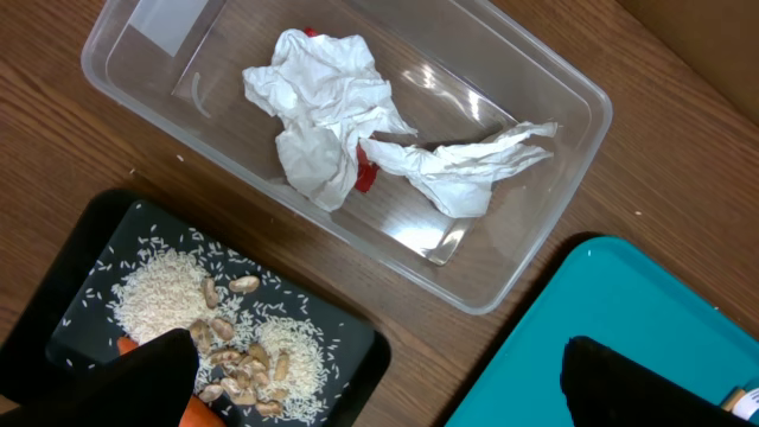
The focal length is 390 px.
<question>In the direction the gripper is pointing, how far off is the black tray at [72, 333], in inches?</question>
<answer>I'd say 7.0 inches.</answer>
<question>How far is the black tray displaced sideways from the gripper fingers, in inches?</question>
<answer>It comes to 10.5 inches left.</answer>
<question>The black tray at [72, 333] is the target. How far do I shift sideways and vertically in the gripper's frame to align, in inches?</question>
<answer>Go 10.5 inches left and 6.5 inches down.</answer>
